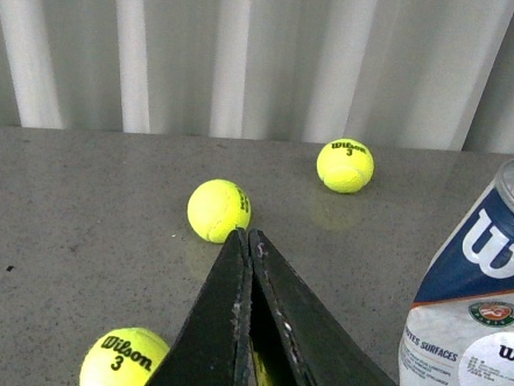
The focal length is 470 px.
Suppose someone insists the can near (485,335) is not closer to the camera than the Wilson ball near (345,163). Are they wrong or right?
Wrong.
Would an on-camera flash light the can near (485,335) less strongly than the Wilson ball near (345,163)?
No.
